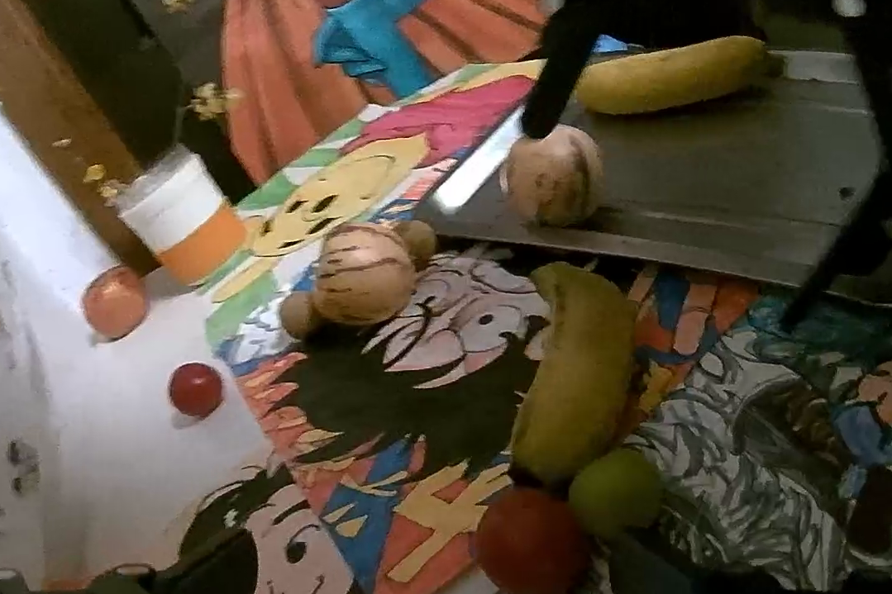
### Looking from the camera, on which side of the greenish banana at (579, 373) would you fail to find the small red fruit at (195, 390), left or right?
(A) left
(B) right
B

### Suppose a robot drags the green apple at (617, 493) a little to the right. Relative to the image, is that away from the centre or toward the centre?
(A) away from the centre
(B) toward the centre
A

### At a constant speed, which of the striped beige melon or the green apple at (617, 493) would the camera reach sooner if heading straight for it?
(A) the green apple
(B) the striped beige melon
A

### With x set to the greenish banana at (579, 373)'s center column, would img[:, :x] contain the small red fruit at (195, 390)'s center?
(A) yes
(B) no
A

